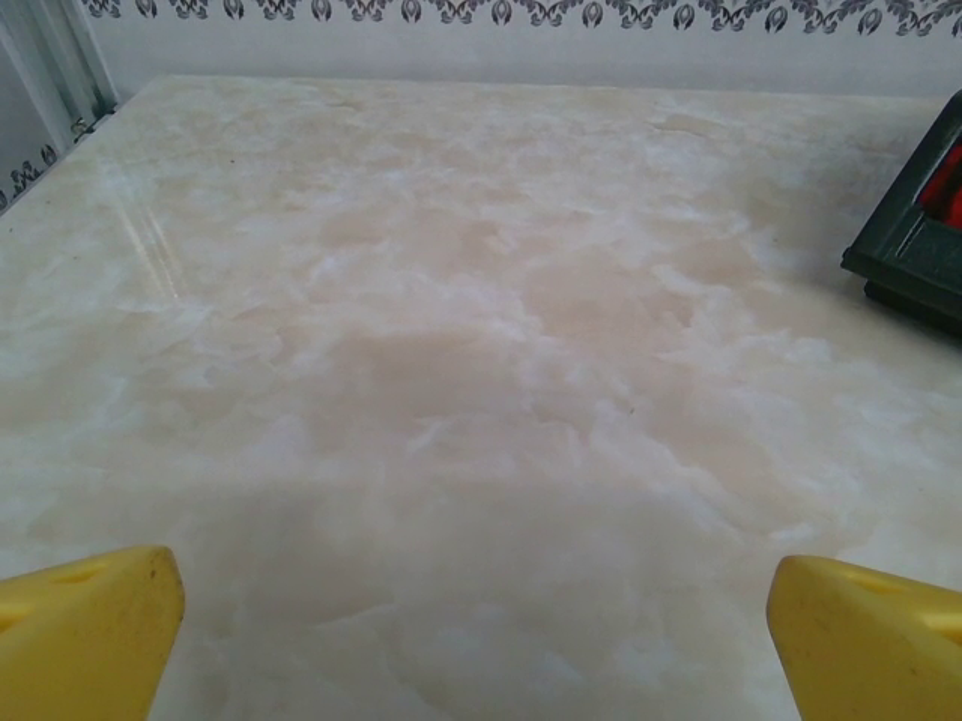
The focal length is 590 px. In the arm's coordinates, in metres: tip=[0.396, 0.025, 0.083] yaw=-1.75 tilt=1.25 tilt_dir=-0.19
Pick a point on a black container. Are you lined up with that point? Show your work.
Black container: at (907, 251)
Where the gripper would land if it went straight down: (465, 714)
Error right in the picture ~ 0.160 m
Error up in the picture ~ 0.143 m
Picture right, in the arm's axes = (cos(yaw), sin(yaw)) = (cos(-1.75), sin(-1.75)) = (-0.178, -0.984)
Picture up, in the arm's axes = (-sin(yaw), cos(yaw)) = (0.984, -0.178)
Move = error right * picture right + error up * picture up = 0.160 * (-0.178, -0.984) + 0.143 * (0.984, -0.178) = (0.112, -0.183) m
New position = tip + move = (0.396, 0.025) + (0.112, -0.183) = (0.508, -0.158) m
Distance to move = sqrt(0.112**2 + (-0.183)**2) = 0.215 m
Lined up (within 0.02 m)? 0.215 >= 0.02, so no
